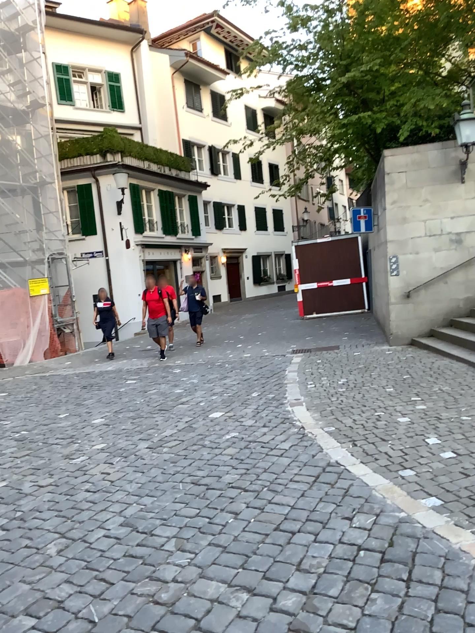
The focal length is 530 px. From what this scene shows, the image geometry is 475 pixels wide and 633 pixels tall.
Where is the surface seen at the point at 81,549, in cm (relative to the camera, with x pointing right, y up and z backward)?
(-85, -132, -290)

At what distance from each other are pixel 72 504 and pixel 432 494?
2.33 m

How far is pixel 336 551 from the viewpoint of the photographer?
265cm

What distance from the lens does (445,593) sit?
2256 mm

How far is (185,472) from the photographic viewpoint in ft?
13.0

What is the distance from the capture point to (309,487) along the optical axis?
3.50 m

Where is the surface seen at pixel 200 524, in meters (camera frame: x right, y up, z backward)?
(-0.21, -1.26, -3.08)

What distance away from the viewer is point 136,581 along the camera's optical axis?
2549 millimetres

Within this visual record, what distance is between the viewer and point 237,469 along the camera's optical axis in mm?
3938

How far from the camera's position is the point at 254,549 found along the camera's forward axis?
2746 millimetres

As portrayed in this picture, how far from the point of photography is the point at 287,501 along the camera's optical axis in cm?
330

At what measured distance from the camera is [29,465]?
4402 millimetres

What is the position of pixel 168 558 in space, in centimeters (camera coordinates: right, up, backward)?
(-35, -129, -273)

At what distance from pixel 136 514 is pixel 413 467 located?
1895 mm
